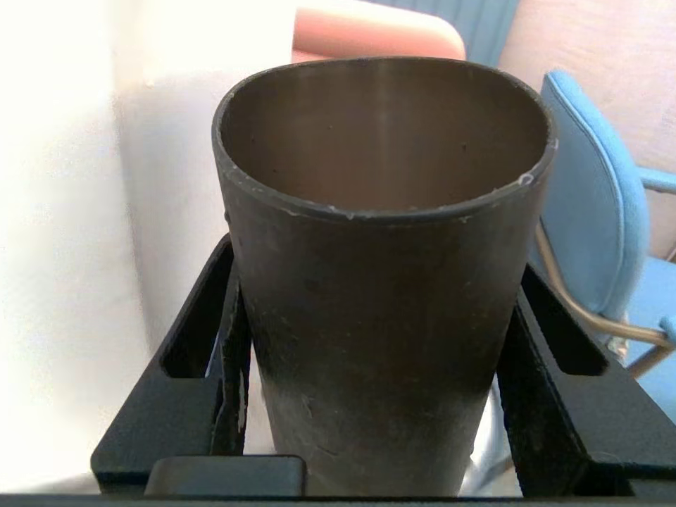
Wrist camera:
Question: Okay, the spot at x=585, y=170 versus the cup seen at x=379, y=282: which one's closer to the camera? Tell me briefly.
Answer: The cup seen at x=379, y=282, I think.

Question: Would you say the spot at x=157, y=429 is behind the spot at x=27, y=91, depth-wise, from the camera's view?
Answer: no

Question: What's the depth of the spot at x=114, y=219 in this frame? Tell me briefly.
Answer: It's 0.136 metres away.

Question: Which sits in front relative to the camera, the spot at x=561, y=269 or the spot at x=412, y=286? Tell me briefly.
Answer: The spot at x=412, y=286 is the nearer one.

